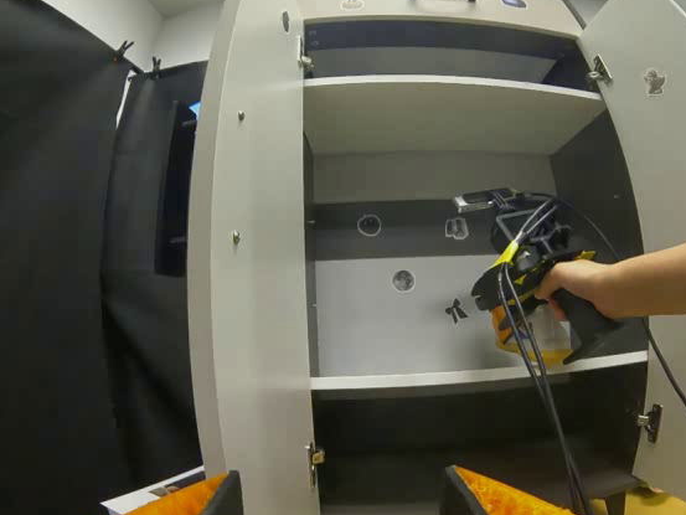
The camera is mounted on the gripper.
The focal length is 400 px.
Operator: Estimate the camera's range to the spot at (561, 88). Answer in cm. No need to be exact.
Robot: 49 centimeters
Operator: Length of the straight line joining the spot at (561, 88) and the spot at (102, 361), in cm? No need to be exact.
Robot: 109 centimeters
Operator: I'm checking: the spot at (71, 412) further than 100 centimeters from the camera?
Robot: no
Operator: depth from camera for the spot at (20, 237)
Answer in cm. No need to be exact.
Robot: 60 centimeters
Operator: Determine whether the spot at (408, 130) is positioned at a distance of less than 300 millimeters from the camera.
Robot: no
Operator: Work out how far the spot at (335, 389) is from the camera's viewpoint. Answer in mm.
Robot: 414 millimeters
